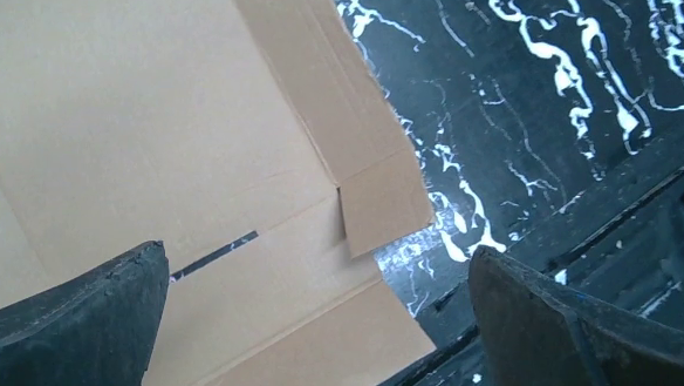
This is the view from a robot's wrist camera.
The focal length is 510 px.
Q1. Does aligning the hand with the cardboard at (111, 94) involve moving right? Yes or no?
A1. no

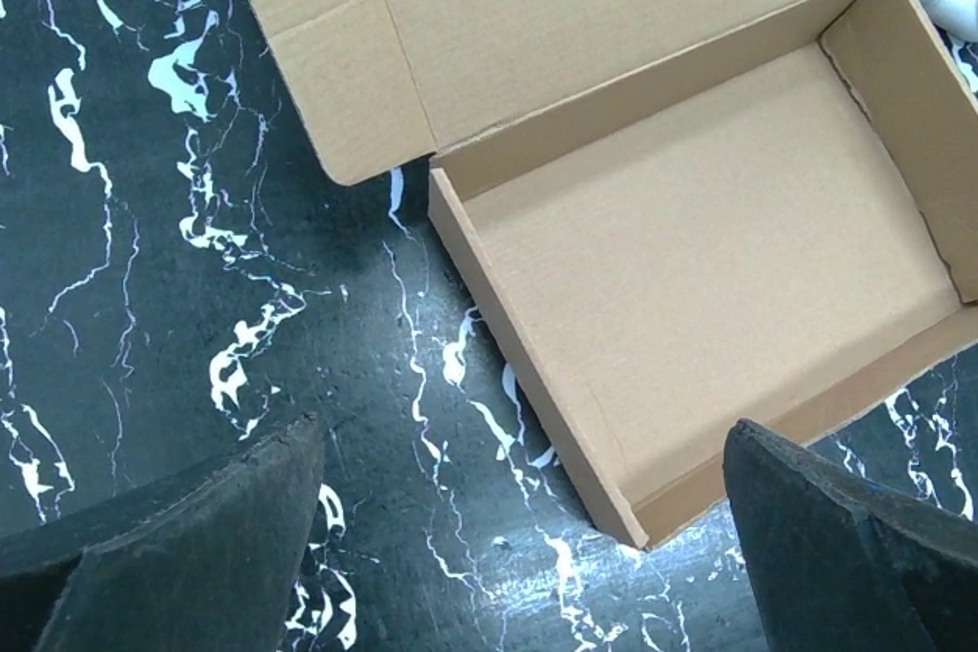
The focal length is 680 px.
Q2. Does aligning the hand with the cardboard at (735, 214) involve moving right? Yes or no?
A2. yes

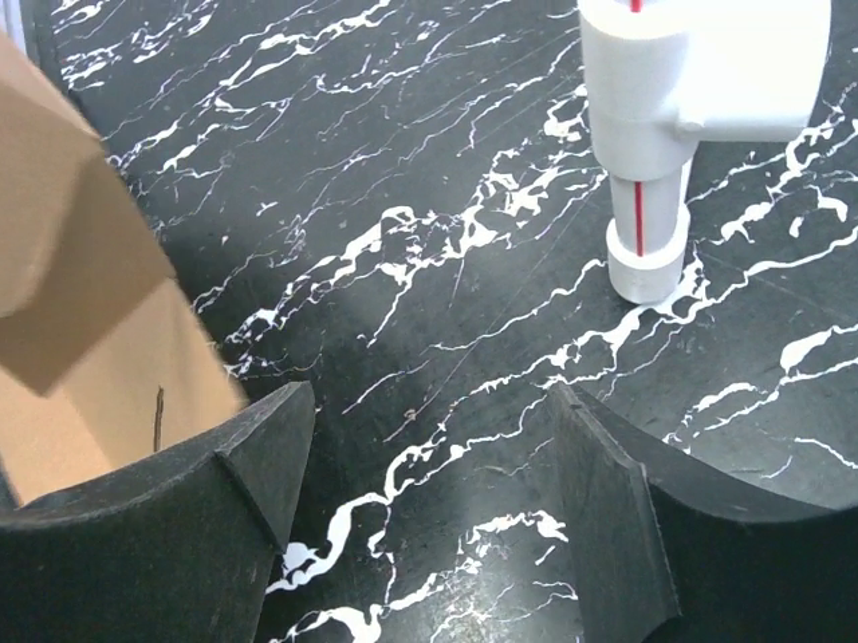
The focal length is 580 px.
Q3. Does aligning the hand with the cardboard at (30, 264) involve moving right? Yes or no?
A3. no

